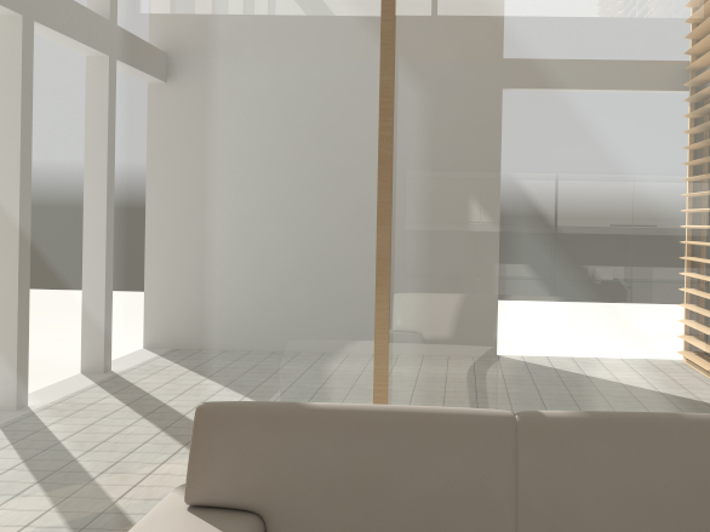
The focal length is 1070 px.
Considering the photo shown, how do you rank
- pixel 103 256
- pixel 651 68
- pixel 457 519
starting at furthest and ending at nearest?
pixel 103 256 → pixel 651 68 → pixel 457 519

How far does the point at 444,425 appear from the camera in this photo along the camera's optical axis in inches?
115

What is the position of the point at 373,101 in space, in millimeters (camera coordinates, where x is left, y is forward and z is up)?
(-66, 3732, 575)

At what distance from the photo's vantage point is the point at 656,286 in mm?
3637

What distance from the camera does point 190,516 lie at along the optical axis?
2.84 metres

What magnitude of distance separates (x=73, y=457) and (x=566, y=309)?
1.82 meters

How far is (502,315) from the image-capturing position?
3693mm

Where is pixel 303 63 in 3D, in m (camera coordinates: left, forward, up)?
(0.18, 3.75, 0.71)

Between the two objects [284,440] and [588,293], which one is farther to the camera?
[588,293]

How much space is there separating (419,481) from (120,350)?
4.73ft

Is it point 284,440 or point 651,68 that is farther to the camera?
point 651,68

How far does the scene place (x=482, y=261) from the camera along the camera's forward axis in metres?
3.69

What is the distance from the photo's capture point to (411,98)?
3694 millimetres

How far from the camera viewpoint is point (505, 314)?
3692 mm

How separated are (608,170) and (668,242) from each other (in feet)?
1.05

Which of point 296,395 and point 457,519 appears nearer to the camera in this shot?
point 457,519

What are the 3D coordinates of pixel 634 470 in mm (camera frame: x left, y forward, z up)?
(-737, 2816, -540)

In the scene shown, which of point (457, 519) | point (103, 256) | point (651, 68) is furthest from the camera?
point (103, 256)

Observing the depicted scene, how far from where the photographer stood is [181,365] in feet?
12.6

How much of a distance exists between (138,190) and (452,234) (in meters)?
1.12

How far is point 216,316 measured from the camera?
3.82 metres

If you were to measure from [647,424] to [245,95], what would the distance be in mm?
1803

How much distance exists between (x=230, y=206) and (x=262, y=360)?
0.55 meters
